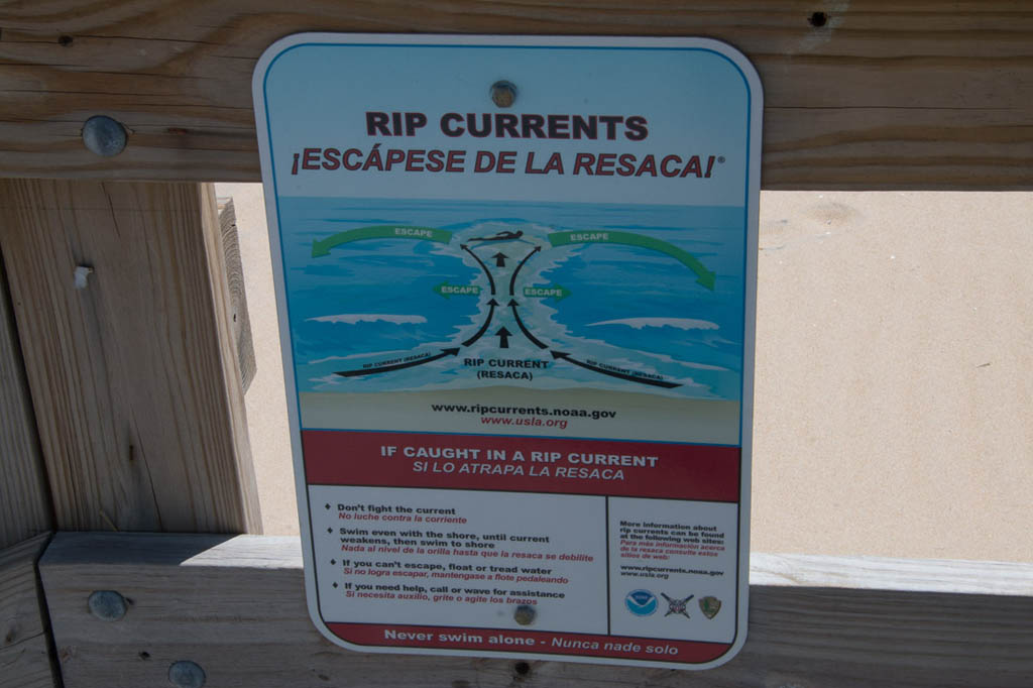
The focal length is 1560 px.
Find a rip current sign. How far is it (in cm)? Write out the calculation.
Position in the image: (518, 339)
Opposite edges: (476, 39), (564, 659)
Size in the image = √((564 − 476)² + (659 − 39)²) = 626 px
True size ≈ 42.5 cm
Depth = focal length × true size / size in the image = 1560 × 42.5 / 626 = 105.9 cm
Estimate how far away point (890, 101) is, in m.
0.979
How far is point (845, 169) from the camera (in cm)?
99.5
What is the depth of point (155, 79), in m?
1.027
